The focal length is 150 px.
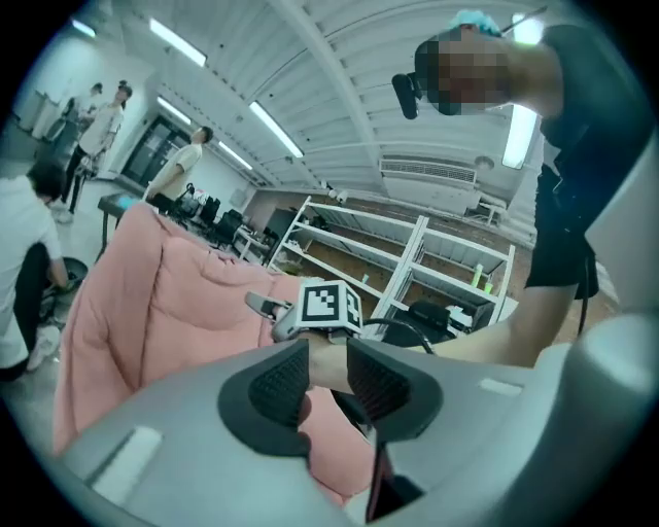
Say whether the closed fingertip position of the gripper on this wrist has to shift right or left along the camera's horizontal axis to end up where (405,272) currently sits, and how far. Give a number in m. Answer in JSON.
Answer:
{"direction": "right", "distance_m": 0.776}

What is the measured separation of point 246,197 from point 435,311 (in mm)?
6657

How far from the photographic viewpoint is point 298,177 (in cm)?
418.0

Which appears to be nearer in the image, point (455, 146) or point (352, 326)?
point (352, 326)

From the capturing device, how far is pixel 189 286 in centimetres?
32.0

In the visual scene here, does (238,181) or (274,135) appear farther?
(238,181)

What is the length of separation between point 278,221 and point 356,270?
2142 millimetres

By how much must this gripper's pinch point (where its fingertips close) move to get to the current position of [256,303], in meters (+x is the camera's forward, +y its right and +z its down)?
(0.131, -0.128, 0.012)

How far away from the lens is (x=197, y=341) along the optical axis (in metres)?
0.33

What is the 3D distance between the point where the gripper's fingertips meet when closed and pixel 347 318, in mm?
76

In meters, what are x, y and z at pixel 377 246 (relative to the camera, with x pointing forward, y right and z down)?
(2.474, 0.785, -0.281)

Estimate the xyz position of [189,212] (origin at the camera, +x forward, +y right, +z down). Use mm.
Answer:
(3360, -3877, -1426)

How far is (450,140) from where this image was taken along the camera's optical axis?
123.4cm

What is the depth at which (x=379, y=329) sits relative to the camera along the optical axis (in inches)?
60.35

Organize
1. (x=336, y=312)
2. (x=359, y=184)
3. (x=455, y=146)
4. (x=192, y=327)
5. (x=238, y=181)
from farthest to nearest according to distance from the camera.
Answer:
(x=238, y=181) > (x=359, y=184) > (x=455, y=146) > (x=192, y=327) > (x=336, y=312)

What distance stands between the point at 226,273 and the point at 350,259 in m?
2.33

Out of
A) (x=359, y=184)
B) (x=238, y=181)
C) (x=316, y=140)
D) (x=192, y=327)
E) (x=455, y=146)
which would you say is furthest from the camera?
(x=238, y=181)

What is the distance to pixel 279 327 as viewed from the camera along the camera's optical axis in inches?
8.06

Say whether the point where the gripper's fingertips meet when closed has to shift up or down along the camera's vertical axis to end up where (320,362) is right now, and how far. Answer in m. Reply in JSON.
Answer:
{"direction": "down", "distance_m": 0.070}

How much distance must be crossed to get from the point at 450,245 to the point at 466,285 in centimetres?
52.0

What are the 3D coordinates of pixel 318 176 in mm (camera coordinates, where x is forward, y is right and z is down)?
(3666, -273, -2231)

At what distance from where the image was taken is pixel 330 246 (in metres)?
2.95

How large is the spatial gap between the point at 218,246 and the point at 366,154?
12.005ft

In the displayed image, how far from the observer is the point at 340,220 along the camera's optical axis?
273.1 cm

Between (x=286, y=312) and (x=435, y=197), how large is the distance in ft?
8.12

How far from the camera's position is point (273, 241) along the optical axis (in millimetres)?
3393

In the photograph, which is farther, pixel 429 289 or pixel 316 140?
pixel 316 140
